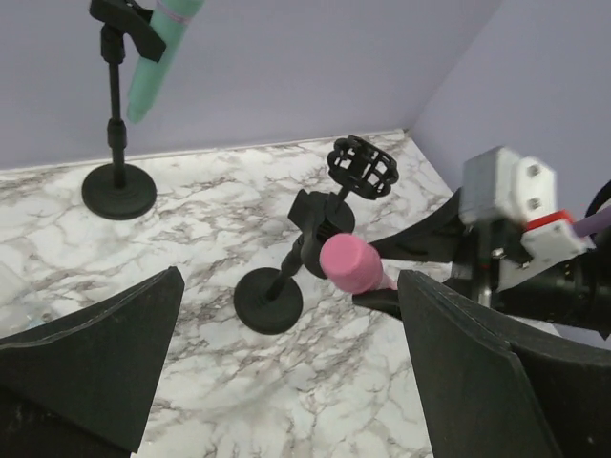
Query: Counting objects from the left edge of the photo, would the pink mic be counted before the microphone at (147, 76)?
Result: no
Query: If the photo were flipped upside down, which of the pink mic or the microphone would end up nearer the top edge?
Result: the pink mic
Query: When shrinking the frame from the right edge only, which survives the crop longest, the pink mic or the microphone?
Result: the microphone
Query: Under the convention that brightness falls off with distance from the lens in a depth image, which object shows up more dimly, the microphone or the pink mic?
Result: the microphone
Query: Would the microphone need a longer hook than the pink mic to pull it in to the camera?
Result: yes
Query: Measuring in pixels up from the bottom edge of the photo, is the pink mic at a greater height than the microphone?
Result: no
